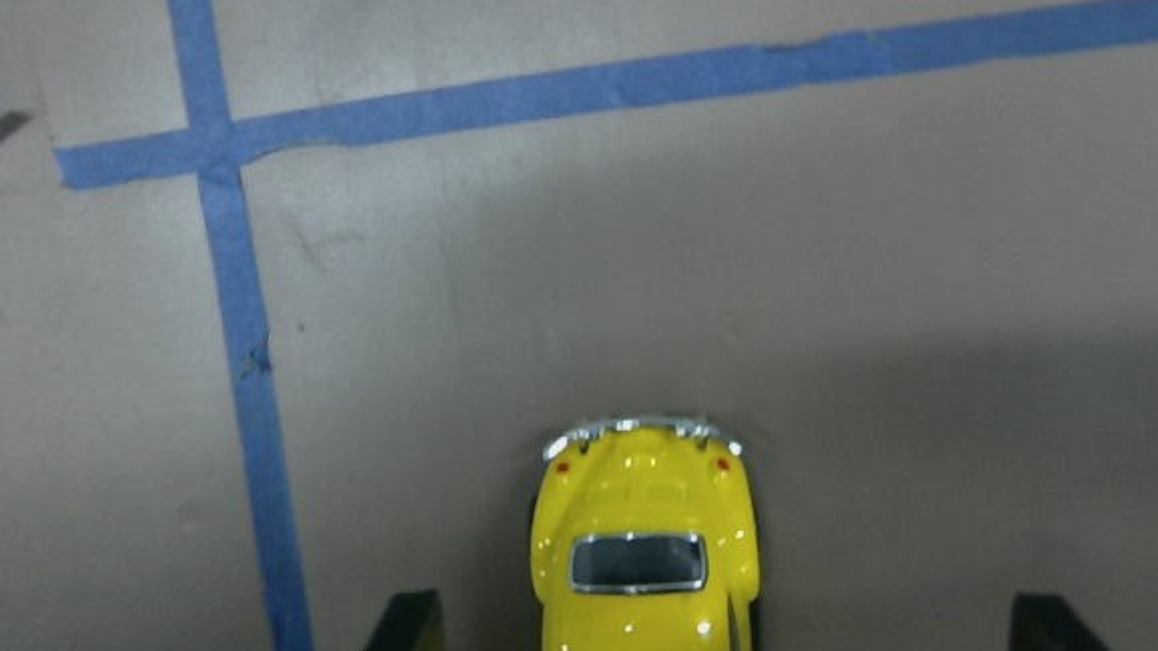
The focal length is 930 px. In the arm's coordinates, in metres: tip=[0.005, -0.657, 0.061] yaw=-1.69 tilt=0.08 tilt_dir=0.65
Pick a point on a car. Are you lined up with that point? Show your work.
Car: pixel (644, 529)
Going straight down, the gripper lands at: (716, 572)
Gap right in the picture ≈ -0.014 m
Gap up in the picture ≈ 0.007 m
Picture right, in the arm's axes = (cos(yaw), sin(yaw)) = (cos(-1.69), sin(-1.69)) = (-0.119, -0.993)
Picture up, in the arm's axes = (-sin(yaw), cos(yaw)) = (0.993, -0.119)
Move = gap right · picture right + gap up · picture up = -0.014 · (-0.119, -0.993) + 0.007 · (0.993, -0.119) = (0.009, 0.013) m
New position = tip + move = (0.005, -0.657) + (0.009, 0.013) = (0.014, -0.644) m
Distance to move = √(0.009² + 0.013²) = 0.016 m
Lined up (within 0.02 m)? 0.016 < 0.02, so yes
